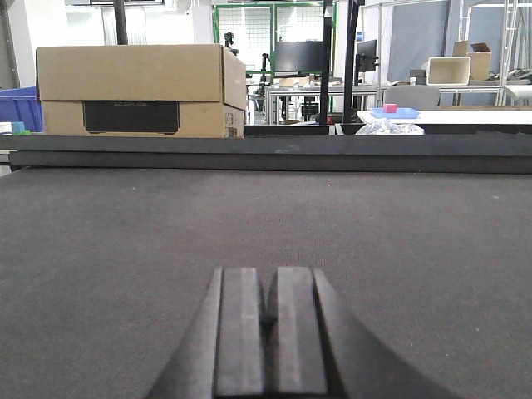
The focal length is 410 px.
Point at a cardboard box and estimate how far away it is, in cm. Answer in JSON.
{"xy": [181, 91], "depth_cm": 96.1}
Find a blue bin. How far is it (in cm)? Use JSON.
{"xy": [19, 105], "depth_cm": 156.6}
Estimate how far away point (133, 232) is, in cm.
62.3
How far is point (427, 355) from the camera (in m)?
0.356
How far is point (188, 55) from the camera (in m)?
0.942
